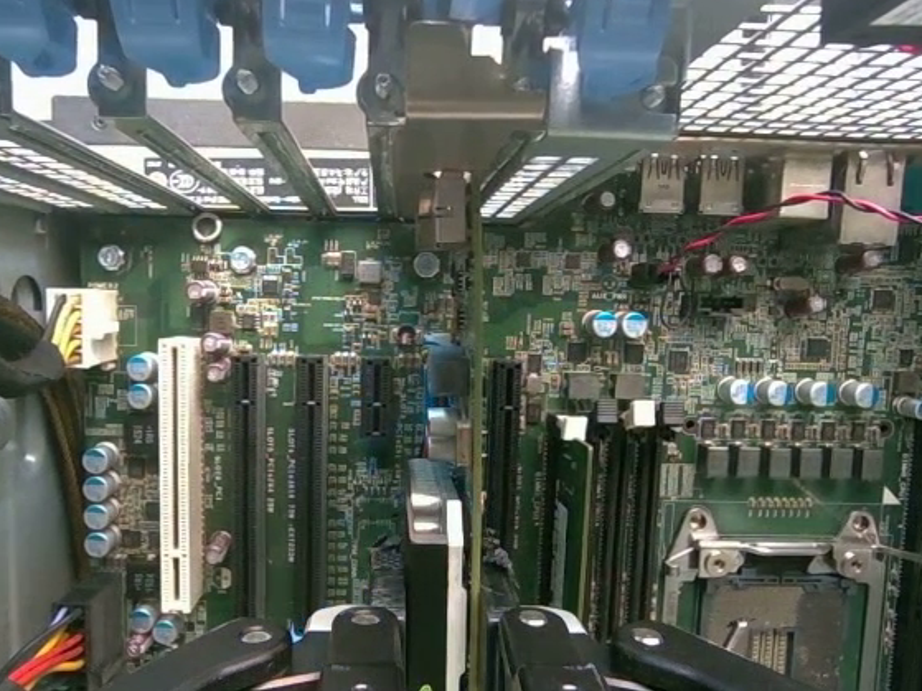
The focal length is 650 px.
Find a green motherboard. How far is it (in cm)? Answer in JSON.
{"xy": [338, 342], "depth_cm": 20.9}
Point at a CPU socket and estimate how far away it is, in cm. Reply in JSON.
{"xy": [774, 573], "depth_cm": 21.6}
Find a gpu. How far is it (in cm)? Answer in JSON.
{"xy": [436, 596], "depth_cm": 12.3}
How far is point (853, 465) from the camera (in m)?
0.212
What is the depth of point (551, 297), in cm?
20.8
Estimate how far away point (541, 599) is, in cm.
21.4
